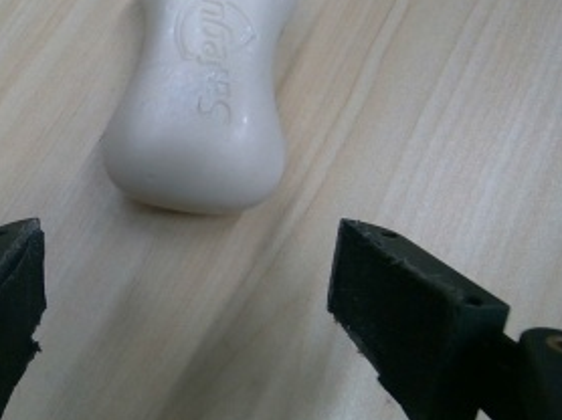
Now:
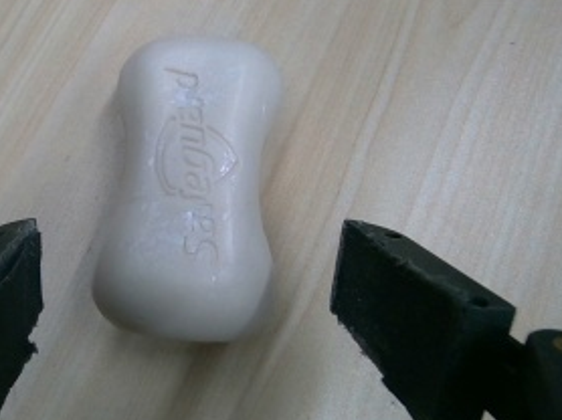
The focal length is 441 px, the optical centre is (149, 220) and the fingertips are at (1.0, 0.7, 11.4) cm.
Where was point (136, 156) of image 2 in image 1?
[156, 28]
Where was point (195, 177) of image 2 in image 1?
[213, 46]
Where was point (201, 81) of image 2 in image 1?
out of view
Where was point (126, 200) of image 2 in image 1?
[144, 67]
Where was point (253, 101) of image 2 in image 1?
out of view
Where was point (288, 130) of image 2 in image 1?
[303, 35]
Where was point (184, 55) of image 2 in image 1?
out of view
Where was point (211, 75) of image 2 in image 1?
out of view
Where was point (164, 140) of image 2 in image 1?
[185, 12]
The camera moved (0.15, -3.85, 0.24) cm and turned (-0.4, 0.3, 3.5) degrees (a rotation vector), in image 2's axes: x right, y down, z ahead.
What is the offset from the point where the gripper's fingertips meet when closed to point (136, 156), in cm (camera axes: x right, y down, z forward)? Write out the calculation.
Same point in image 1: (156, 28)
Lens distortion: small
Without the rotation = (156, 28) rotated by (0.4, -0.3, -3.5) degrees = (142, 24)
Shift in y = 24 - 156 = -132 px
Pixels from centre = 24 - 220 = -196 px
Depth = (focal length × move down - pixels from centre × move ahead) / shift = (441 × (-3.85) - (-196) × 0.24) / (-132) = (-1697.85 - (-47.04)) / (-132) = -1650.81 / (-132) = 12.5 cm
Right of the camera = (x - centre x) × depth / focal length = (136 - 149) × 12.5 / 441 = -0.4 cm
Down from the camera = (y - centre y) × depth / focal length = (156 - 220) × 12.5 / 441 = -1.8 cm
Offset = (right, down, depth) - fingertips = (-0.4, -1.8, 12.5) - (1.0, 0.7, 11.4) = (-1.4, -2.5, 1.1) cm
Between the fingers? no
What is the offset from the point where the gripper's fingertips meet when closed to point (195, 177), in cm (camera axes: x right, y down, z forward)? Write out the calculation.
Same point in image 1: (213, 46)
Lens distortion: small
Without the rotation = (213, 46) rotated by (0.4, -0.3, -3.5) degrees = (200, 39)
Shift in y = 39 - 177 = -138 px
Pixels from centre = 39 - 220 = -181 px
Depth = (focal length × move down - pixels from centre × move ahead) / shift = (441 × (-3.85) - (-181) × 0.24) / (-138) = (-1697.85 - (-43.44)) / (-138) = -1654.41 / (-138) = 12.0 cm
Right of the camera = (x - centre x) × depth / focal length = (195 - 149) × 12.0 / 441 = 1.3 cm
Down from the camera = (y - centre y) × depth / focal length = (177 - 220) × 12.0 / 441 = -1.2 cm
Offset = (right, down, depth) - fingertips = (1.3, -1.2, 12.0) - (1.0, 0.7, 11.4) = (0.3, -1.9, 0.6) cm
Between the fingers? maybe
